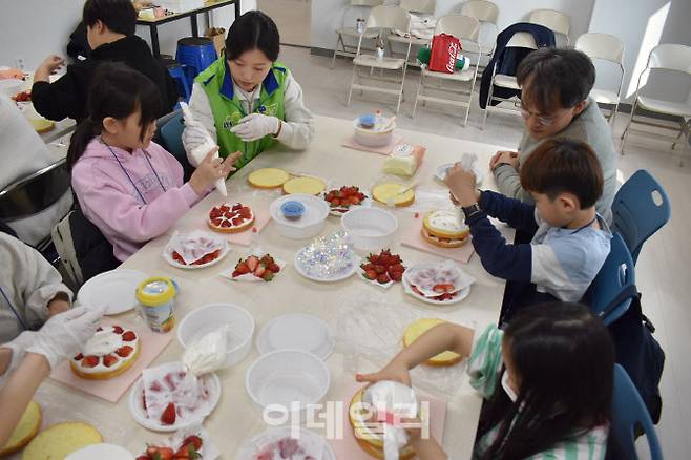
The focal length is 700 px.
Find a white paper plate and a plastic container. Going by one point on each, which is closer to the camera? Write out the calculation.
White paper plate: at (178, 425), depth ≈ 119.0 cm
Plastic container: at (288, 380), depth ≈ 130.9 cm
Depths: 119.0 < 130.9
Closer: white paper plate
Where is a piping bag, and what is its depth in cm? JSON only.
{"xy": [203, 148], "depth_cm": 188.4}
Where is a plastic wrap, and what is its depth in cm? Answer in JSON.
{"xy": [384, 341], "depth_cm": 140.2}
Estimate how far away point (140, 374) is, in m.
1.287
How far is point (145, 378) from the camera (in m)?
1.261
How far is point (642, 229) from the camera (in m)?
1.816
